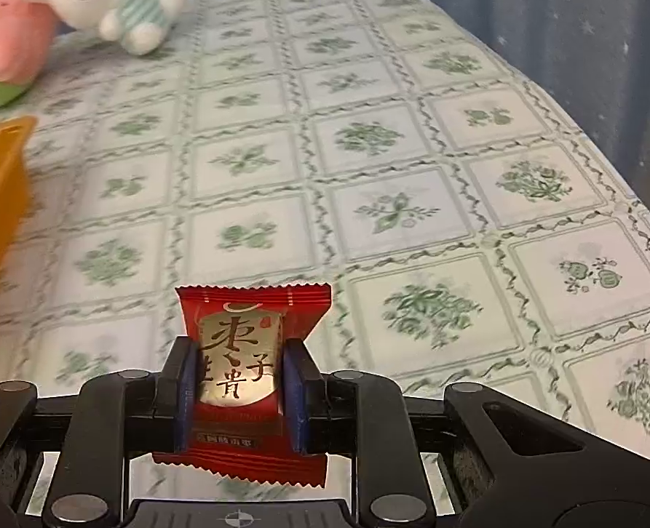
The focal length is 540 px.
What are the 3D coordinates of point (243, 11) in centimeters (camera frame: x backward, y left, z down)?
(-64.1, 9.8, -32.4)

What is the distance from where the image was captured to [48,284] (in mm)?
343

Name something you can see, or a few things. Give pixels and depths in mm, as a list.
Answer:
- flat red candy [251,358]: 133 mm

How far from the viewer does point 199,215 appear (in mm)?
373

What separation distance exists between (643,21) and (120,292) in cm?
88.5

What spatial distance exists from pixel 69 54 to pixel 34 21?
131 mm

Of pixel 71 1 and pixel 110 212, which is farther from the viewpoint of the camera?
pixel 71 1

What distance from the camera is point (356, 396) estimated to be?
9.6 cm

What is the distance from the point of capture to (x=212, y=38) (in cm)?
59.0

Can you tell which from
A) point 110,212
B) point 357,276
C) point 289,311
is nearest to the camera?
point 289,311

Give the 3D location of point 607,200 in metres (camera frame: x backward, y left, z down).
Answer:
(-0.331, -0.193, -0.038)

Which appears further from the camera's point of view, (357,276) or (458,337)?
(357,276)

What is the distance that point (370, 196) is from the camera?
0.367 metres

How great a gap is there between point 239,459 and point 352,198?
26.1 centimetres

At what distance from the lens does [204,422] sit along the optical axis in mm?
124

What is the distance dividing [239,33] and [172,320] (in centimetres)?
40.7

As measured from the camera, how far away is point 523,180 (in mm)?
356

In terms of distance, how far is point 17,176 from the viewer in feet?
1.237
